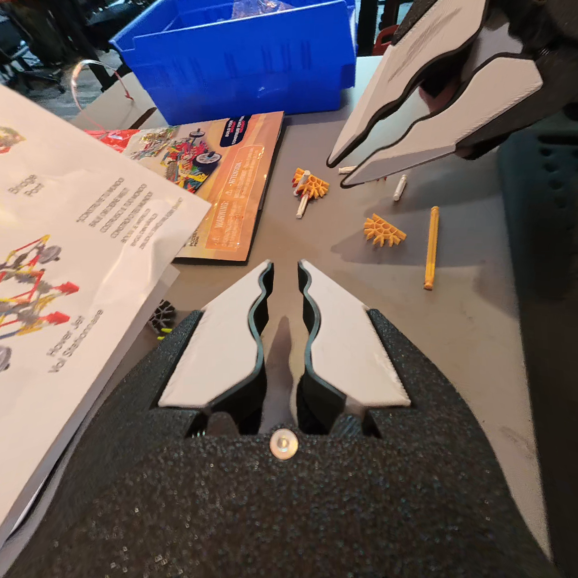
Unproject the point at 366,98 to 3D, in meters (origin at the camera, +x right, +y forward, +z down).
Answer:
(0.045, 0.142, -0.111)

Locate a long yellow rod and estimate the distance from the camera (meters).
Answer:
(431, 247), 0.203 meters

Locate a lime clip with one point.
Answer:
(167,330)

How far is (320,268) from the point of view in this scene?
0.704 feet

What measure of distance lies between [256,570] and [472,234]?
0.831 ft

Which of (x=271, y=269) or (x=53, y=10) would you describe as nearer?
(x=271, y=269)

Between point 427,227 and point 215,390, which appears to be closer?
point 215,390

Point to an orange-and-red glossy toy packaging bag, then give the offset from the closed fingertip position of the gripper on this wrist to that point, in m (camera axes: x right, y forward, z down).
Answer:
(231, 184), offset (-0.062, 0.110, -0.097)

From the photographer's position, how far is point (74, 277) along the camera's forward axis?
3.20 inches

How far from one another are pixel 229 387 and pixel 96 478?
3.1 centimetres

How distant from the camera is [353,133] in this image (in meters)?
0.147

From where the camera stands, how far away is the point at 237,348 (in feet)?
0.258

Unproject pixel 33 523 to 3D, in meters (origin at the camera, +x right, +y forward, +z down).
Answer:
(-0.160, 0.152, 0.147)

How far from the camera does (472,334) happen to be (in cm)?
17.0

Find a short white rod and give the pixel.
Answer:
(346, 169)

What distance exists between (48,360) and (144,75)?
16.05 inches

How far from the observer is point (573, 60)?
113 millimetres

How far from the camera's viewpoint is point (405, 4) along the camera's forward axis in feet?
7.733

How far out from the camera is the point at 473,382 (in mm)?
156

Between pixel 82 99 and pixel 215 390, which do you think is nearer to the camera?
pixel 215 390

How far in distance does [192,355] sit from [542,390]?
194 mm

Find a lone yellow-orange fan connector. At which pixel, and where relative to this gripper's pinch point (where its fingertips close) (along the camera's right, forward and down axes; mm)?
(384, 233), offset (86, 67, -35)
